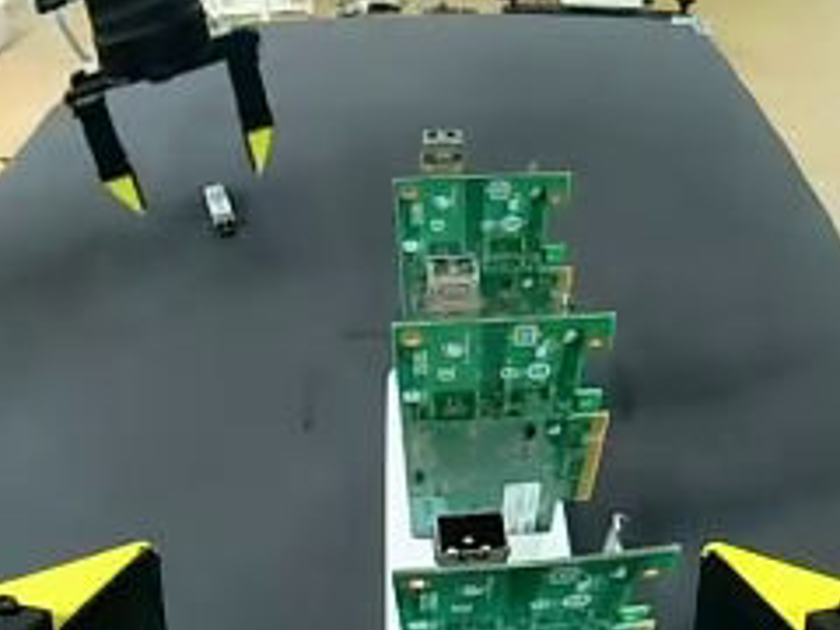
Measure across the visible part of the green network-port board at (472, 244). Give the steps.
Physical size: about 5.7 cm
Edge pixels: (400, 247), (551, 242)
Size in the image = sqrt((551 - 400)^2 + (247 - 242)^2) = 151 px
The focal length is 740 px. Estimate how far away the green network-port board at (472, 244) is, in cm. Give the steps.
Distance = focal length * physical size / size in the image = 740 * 5.7 / 151 = 27.9 cm
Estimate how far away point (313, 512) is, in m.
0.326
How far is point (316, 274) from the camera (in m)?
0.454
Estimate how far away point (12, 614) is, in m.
0.066
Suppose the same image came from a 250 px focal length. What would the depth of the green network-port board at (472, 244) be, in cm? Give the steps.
Distance = focal length * physical size / size in the image = 250 * 5.7 / 151 = 9.4 cm
